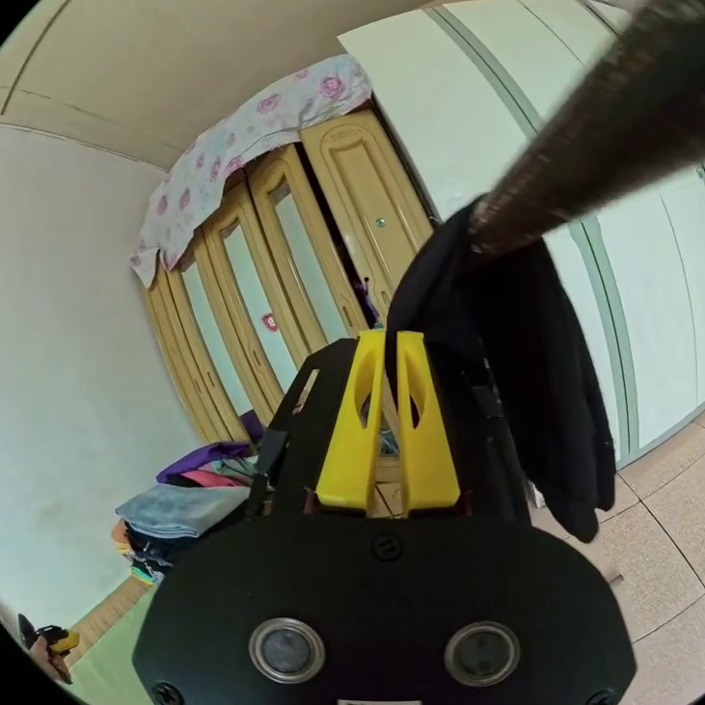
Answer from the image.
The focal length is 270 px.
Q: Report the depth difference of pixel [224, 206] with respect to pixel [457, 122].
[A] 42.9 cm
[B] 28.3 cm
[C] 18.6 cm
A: A
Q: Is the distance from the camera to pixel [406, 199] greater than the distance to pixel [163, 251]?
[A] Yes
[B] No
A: B
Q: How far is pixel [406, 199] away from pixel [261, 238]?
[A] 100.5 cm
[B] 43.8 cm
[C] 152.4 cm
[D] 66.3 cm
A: D
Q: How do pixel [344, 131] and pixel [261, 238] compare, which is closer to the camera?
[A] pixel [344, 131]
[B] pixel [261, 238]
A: A
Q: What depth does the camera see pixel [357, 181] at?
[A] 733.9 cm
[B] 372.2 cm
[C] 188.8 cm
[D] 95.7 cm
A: D
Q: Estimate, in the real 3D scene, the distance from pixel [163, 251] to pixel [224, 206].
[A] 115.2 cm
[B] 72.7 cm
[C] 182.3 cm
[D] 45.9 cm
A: D
